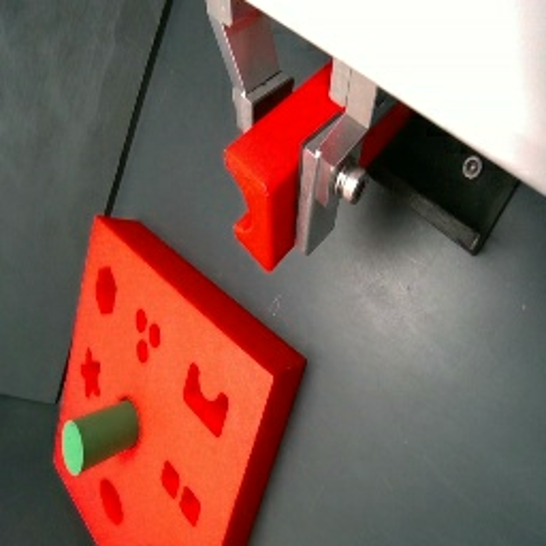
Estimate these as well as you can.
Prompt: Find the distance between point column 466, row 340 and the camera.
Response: 201 mm

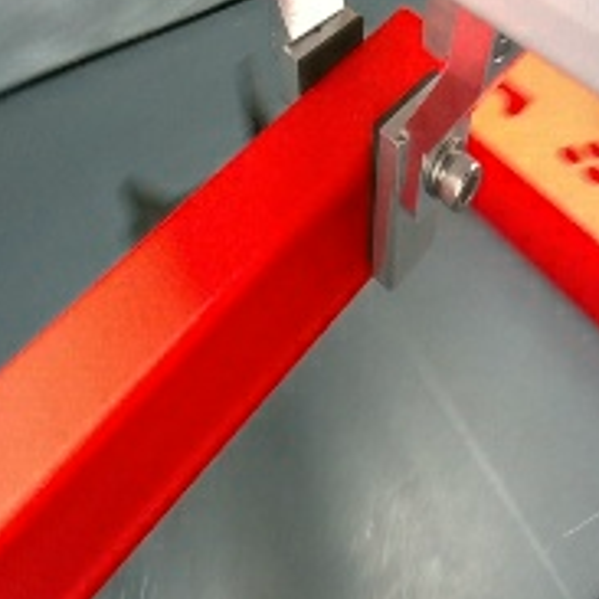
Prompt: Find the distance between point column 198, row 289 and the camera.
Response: 116 mm

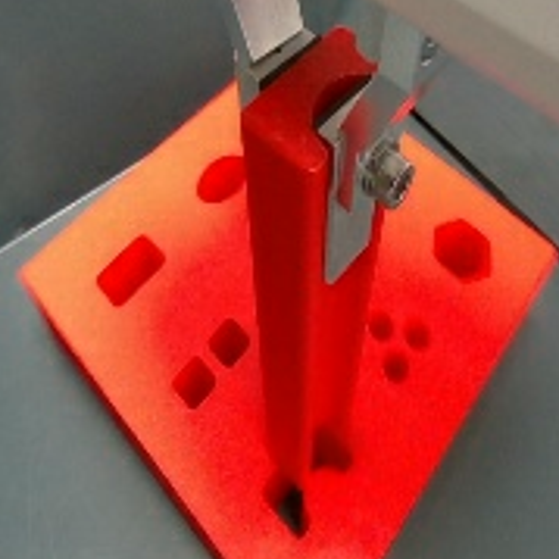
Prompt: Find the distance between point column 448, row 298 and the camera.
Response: 276 mm

